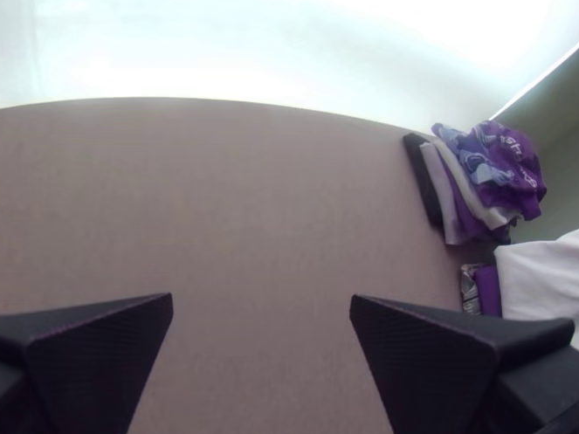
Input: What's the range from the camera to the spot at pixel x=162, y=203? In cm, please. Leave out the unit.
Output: 27.3
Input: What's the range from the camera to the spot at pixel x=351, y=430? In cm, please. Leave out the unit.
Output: 26.0
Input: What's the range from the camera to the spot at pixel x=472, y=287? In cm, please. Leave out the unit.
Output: 41.4
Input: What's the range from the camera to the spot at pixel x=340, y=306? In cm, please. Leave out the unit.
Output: 31.8
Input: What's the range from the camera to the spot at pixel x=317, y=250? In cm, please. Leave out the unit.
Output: 33.4
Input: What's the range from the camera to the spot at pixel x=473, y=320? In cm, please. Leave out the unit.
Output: 6.1
